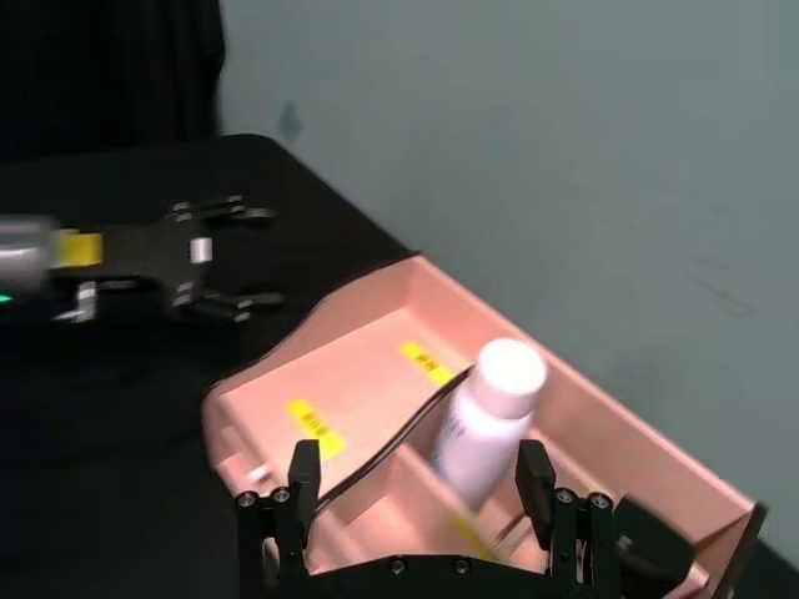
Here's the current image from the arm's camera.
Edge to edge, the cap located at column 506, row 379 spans 0.031 m.
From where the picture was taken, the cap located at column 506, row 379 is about 0.236 m away.
